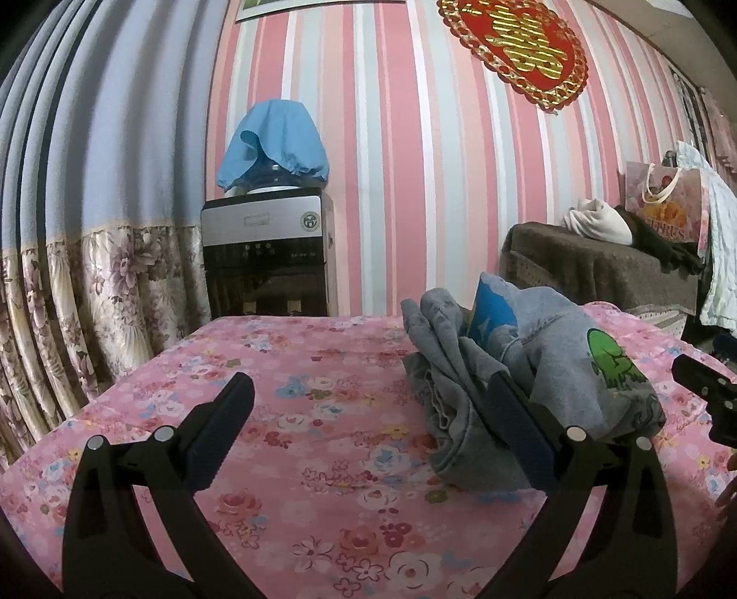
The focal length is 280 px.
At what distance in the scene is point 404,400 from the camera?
303 mm

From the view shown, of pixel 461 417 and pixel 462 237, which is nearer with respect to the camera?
pixel 461 417

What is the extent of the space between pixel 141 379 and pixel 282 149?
26.92 inches

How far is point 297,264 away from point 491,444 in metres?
0.643

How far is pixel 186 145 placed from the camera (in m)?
0.787

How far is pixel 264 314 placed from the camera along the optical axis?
2.625 ft

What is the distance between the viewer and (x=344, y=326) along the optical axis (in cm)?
55.0

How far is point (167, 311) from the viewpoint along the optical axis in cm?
64.5

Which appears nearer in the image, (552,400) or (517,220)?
(552,400)

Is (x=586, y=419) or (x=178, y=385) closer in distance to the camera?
(x=586, y=419)

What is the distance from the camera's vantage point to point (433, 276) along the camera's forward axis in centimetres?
104.4

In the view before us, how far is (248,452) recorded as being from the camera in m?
0.216

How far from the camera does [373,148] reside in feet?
3.047

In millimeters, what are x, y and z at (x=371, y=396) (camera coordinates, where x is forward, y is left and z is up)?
(317, -4, -116)

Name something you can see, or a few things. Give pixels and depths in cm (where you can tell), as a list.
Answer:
- water dispenser (267, 249)
- pink floral bed cover (295, 415): 27.9 cm
- grey denim garment (544, 369): 17.3 cm

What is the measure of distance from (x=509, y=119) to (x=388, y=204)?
637 mm

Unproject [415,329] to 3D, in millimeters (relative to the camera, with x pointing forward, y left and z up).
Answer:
(284, -47, -33)

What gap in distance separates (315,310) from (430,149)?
27.48 inches
